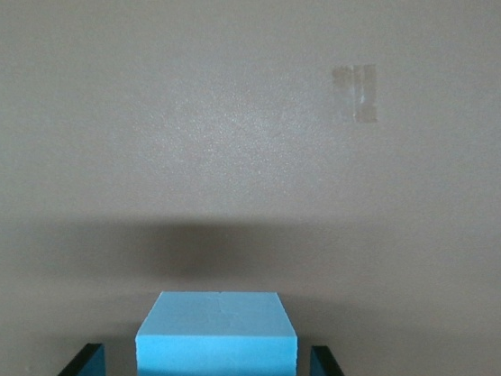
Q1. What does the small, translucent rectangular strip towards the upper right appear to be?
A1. A piece of clear tape

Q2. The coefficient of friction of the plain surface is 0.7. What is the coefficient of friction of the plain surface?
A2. 0.7

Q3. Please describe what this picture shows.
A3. A light blue block is positioned between two dark gripper fingers at the bottom of the view, against a plain greyish surface with a small strip of tape on it.

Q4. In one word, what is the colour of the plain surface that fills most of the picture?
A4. Grey

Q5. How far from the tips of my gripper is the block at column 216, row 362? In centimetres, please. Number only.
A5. 3.5

